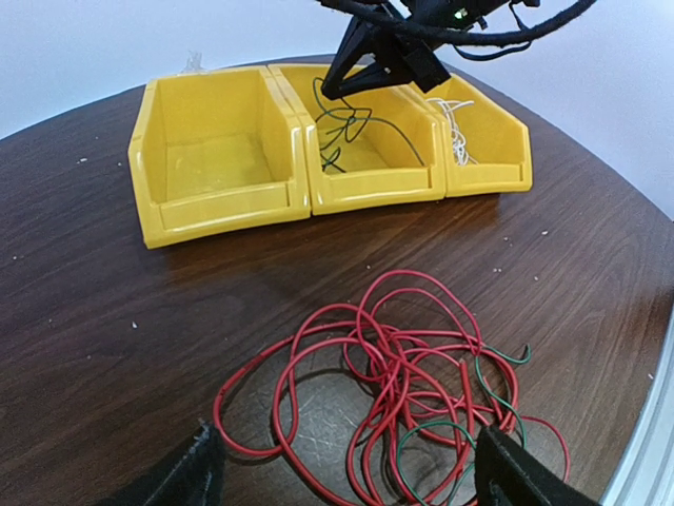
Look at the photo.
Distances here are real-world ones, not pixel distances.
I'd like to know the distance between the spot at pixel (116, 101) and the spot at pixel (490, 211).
509 millimeters
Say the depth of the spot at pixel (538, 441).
190 millimeters
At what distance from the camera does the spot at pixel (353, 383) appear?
204 millimeters
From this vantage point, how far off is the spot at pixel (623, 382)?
225 millimeters
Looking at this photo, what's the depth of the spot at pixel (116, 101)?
398 millimeters
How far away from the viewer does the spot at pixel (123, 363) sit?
185 millimeters
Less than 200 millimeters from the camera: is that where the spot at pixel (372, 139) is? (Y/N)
N
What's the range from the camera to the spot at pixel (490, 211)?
339 millimeters
